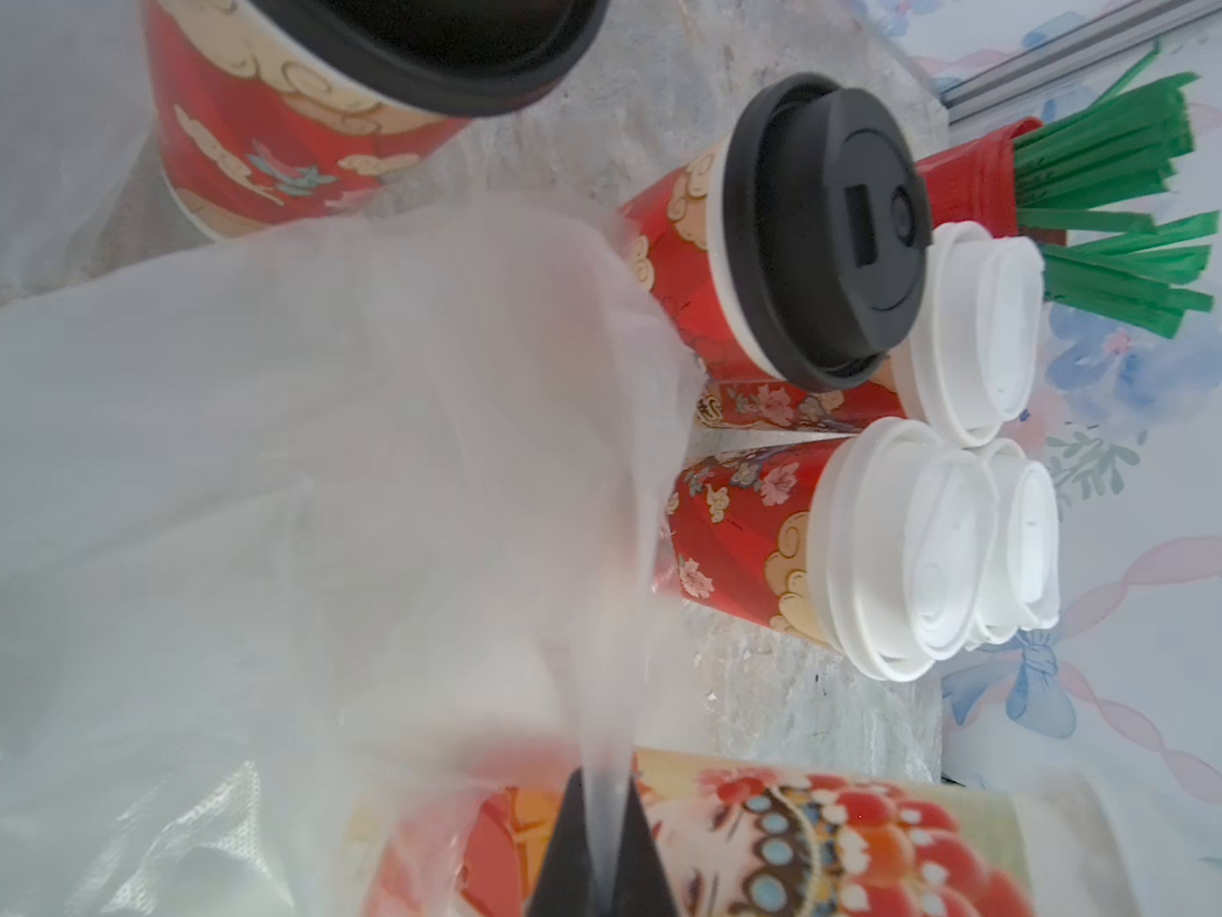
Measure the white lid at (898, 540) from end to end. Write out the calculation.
Actual size: about 8.5 cm
Endpoints: (867, 674), (925, 425)
Apparent size = sqrt((925 - 867)^2 + (674 - 425)^2) = 256 px
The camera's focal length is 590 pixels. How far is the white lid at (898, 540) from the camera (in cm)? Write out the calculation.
Distance = focal length * actual size / apparent size = 590 * 8.5 / 256 = 19.6 cm
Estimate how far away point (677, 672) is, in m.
0.372
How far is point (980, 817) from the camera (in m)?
0.102
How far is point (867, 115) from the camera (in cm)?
17.2
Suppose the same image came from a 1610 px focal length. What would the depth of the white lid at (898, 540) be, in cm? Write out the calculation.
Distance = focal length * actual size / apparent size = 1610 * 8.5 / 256 = 53.5 cm
